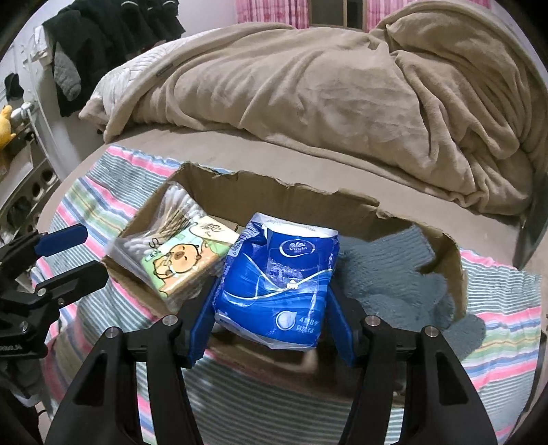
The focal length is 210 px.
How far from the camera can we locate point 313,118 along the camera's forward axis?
0.999 ft

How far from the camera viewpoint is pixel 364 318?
7.5 centimetres

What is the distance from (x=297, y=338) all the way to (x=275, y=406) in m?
0.082

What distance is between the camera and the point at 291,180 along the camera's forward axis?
0.307 m

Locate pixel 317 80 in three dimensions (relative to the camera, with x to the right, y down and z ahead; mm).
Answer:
(75, -231, 275)

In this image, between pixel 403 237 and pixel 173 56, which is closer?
pixel 403 237

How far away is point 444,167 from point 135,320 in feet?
1.480

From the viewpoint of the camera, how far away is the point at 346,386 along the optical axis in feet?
0.370

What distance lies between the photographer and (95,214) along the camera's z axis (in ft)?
0.850

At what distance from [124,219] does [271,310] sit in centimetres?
25.3

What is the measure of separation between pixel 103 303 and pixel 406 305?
0.831 feet

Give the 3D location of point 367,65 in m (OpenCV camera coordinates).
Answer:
(0.159, -0.262, 0.247)

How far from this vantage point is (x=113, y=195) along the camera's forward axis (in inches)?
11.17

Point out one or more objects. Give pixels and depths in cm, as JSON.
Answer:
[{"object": "cartoon tissue pack", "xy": [185, 259], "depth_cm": 11.8}, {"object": "rumpled tan blanket", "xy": [342, 96], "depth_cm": 26.8}, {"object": "grey-blue towel", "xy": [387, 274], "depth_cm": 10.0}, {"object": "torn cardboard box", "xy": [281, 191], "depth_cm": 16.5}, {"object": "blue tissue pack", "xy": [281, 280], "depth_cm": 10.4}]

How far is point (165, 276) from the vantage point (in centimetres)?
11.0

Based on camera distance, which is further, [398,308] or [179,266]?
[179,266]

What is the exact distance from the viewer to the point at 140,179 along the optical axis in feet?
0.955

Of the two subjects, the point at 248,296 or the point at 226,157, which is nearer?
the point at 248,296
